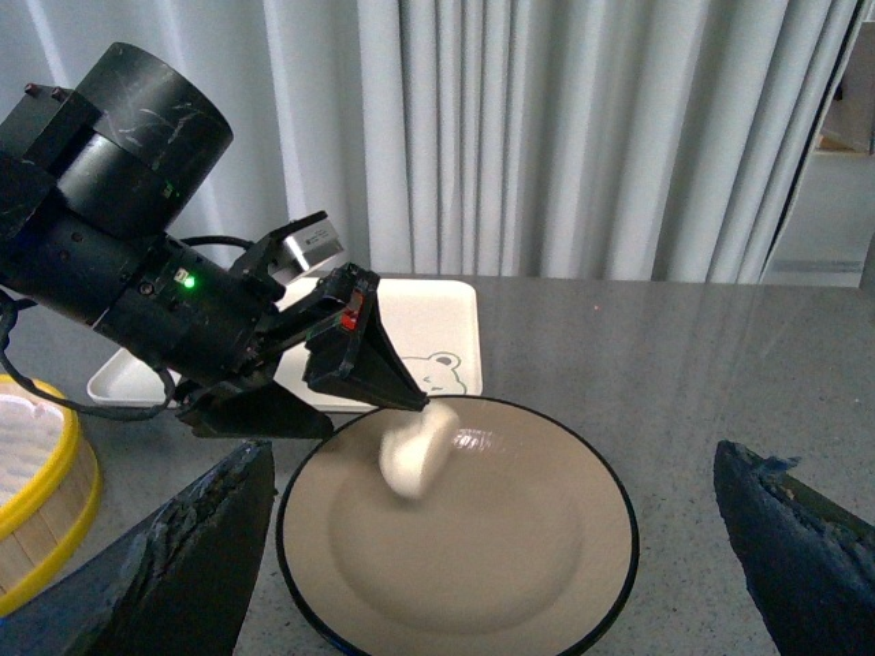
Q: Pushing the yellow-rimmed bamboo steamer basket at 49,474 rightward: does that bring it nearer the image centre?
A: yes
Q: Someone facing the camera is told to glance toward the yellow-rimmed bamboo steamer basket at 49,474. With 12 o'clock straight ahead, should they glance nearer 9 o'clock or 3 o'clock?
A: 3 o'clock
